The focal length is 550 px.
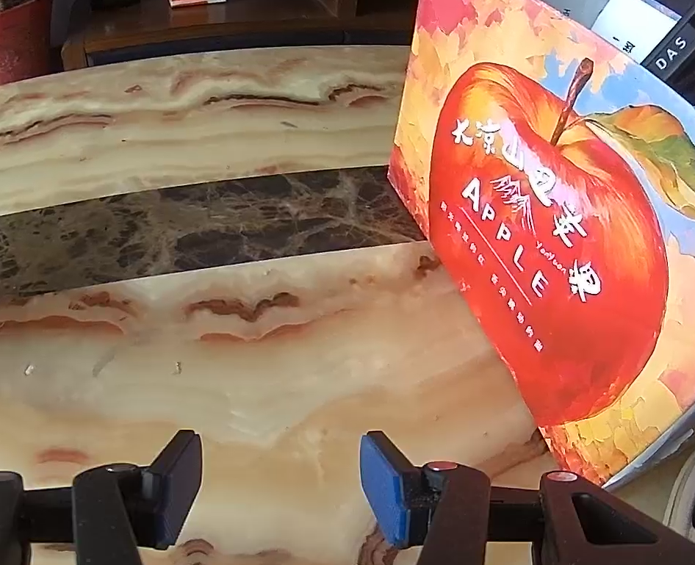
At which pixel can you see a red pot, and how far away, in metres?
[2,29], 0.855 metres

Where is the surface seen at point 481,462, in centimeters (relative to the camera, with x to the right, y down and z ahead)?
(7.8, 10.1, 29.5)

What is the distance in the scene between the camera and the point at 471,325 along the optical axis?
1.203 feet

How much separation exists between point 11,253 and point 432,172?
12.70 inches

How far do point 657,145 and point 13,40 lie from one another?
1147mm

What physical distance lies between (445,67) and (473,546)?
330mm

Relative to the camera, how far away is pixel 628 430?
0.790ft

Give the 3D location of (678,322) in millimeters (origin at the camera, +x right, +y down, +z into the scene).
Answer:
(144, 14, 205)

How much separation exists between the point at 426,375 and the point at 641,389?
0.14 meters

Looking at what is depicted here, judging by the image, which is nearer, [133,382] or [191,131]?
[133,382]

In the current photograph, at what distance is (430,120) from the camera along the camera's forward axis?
380 millimetres

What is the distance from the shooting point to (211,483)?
26.6 cm

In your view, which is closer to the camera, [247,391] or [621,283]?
[621,283]

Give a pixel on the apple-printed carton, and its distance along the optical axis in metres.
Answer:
[579, 250], 0.262 metres

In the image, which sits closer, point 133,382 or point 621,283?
point 621,283

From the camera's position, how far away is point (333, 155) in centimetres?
48.8

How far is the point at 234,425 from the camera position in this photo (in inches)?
11.49

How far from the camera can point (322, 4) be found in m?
1.18

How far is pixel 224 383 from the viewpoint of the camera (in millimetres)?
310
